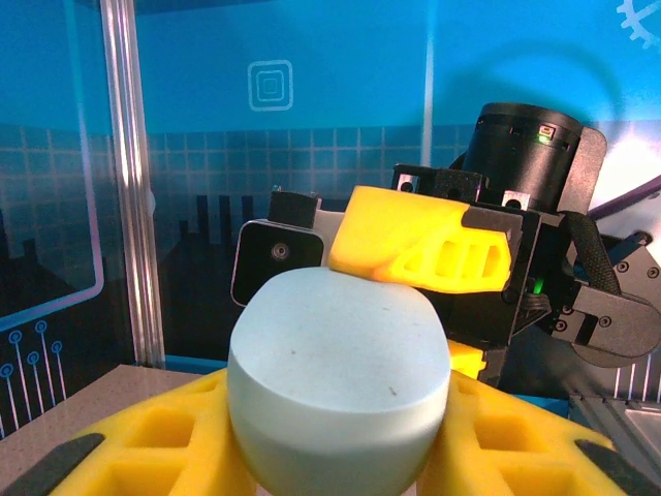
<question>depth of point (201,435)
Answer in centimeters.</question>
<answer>6.5 cm.</answer>
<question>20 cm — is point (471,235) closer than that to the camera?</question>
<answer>Yes.</answer>
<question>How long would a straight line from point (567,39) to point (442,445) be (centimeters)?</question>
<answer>63.1 cm.</answer>
